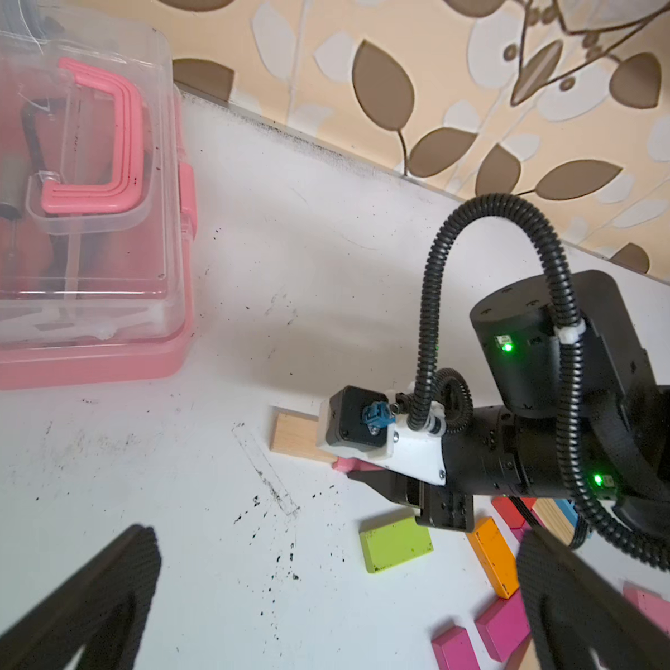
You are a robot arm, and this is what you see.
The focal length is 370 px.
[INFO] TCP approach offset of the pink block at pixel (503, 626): 11.8 cm
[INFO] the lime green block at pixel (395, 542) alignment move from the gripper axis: Right 4.7 cm, then down 20.5 cm
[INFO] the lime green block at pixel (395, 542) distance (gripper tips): 25.6 cm
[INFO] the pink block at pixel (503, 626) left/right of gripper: Right
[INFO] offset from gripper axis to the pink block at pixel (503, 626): Right 14.1 cm, then down 26.8 cm
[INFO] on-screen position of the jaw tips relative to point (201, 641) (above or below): Above
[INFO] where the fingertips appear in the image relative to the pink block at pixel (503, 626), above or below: Above
